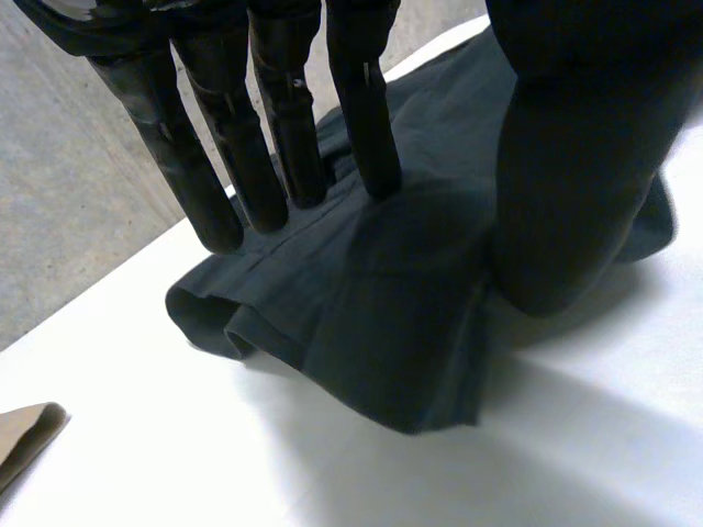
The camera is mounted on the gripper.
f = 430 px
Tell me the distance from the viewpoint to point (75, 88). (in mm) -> 534
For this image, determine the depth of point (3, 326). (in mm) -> 528
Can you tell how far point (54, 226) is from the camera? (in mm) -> 542
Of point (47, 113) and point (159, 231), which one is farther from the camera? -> point (159, 231)
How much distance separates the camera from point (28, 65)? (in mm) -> 505
